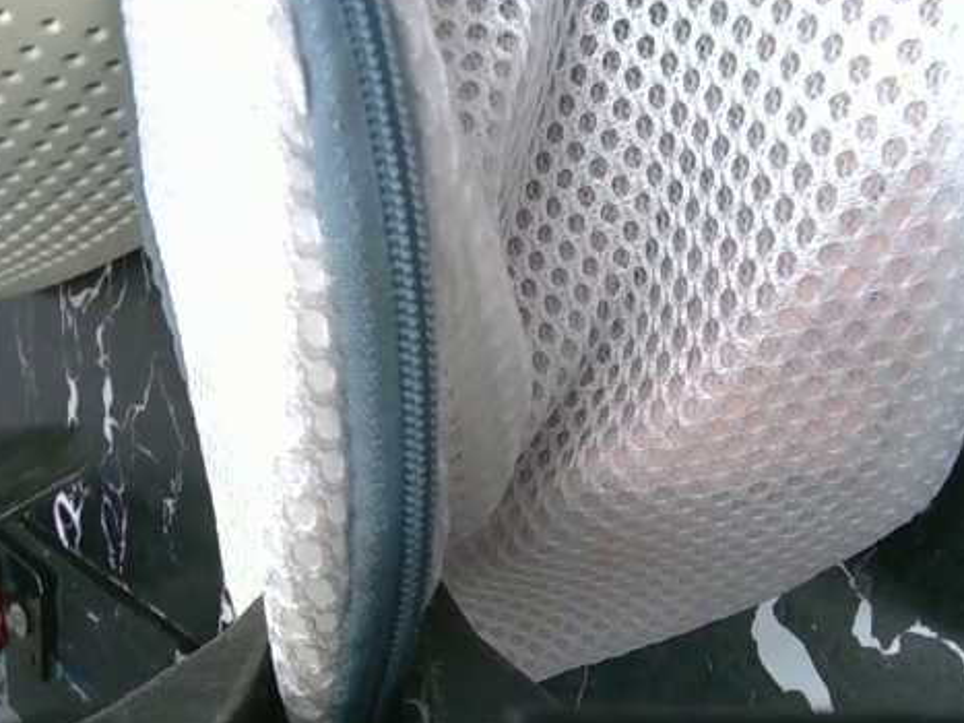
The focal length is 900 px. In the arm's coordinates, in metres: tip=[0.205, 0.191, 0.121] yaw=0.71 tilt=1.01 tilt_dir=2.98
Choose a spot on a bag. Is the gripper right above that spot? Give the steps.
Bag: at (721, 281)
Where the gripper would land: (663, 492)
Offset right in the picture ≈ 0.047 m
Offset up in the picture ≈ 0.049 m
Picture right, in the arm's axes = (cos(yaw), sin(yaw)) = (cos(0.71), sin(0.71)) = (0.758, 0.652)
Picture up, in the arm's axes = (-sin(yaw), cos(yaw)) = (-0.652, 0.758)
Move = offset right × picture right + offset up × picture up = 0.047 × (0.758, 0.652) + 0.049 × (-0.652, 0.758) = (0.004, 0.068) m
New position = tip + move = (0.205, 0.191) + (0.004, 0.068) = (0.209, 0.259) m
Distance to move = √(0.004² + 0.068²) = 0.068 m
Lined up (within 0.02 m)? 0.068 ≥ 0.02, so no
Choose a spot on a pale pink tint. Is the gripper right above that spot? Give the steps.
Pale pink tint: at (847, 387)
Where the gripper would land: (663, 492)
Offset right in the picture ≈ 0.062 m
Offset up in the picture ≈ 0.034 m
Picture right, in the arm's axes = (cos(yaw), sin(yaw)) = (cos(0.71), sin(0.71)) = (0.758, 0.652)
Picture up, in the arm's axes = (-sin(yaw), cos(yaw)) = (-0.652, 0.758)
Move = offset right × picture right + offset up × picture up = 0.062 × (0.758, 0.652) + 0.034 × (-0.652, 0.758) = (0.025, 0.066) m
New position = tip + move = (0.205, 0.191) + (0.025, 0.066) = (0.230, 0.257) m
Distance to move = √(0.025² + 0.066²) = 0.071 m
Lined up (within 0.02 m)? 0.071 ≥ 0.02, so no
